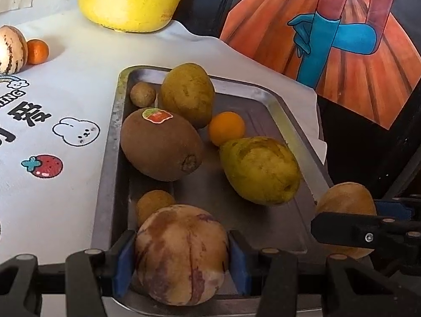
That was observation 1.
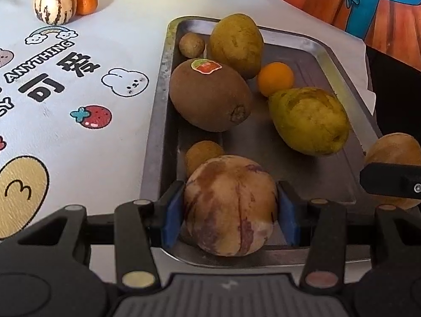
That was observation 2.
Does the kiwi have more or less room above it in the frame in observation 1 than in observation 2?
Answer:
More.
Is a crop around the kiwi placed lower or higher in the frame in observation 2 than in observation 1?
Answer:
Higher.
